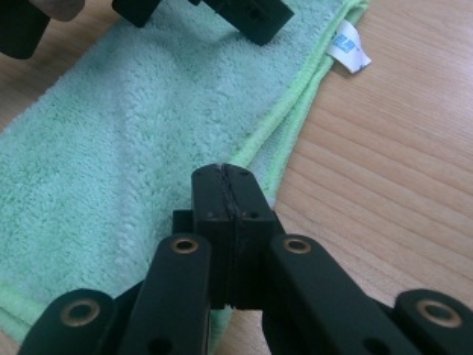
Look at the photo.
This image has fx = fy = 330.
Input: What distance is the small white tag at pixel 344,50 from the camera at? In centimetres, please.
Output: Looks like 17.1 cm.
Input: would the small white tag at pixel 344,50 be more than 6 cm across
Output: no
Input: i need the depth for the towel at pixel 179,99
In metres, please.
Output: Roughly 0.158 m from the viewpoint.
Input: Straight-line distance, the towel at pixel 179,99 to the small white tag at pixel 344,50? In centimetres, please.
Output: Best guess: 9.1 cm.
